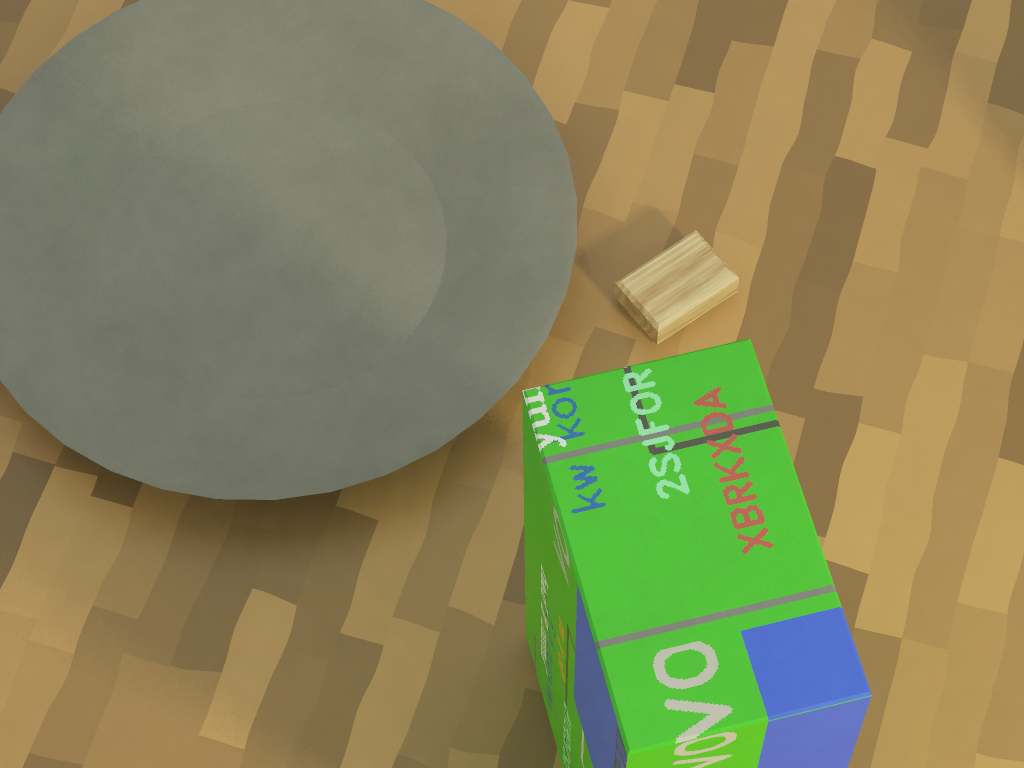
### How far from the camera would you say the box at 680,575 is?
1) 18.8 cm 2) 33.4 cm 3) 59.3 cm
3) 59.3 cm

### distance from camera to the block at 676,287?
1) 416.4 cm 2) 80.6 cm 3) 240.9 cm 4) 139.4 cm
2) 80.6 cm

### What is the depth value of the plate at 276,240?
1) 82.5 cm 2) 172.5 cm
1) 82.5 cm

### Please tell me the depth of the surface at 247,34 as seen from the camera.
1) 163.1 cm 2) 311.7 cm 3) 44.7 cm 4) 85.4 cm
4) 85.4 cm

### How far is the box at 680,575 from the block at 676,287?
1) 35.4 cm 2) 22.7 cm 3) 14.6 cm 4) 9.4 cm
2) 22.7 cm

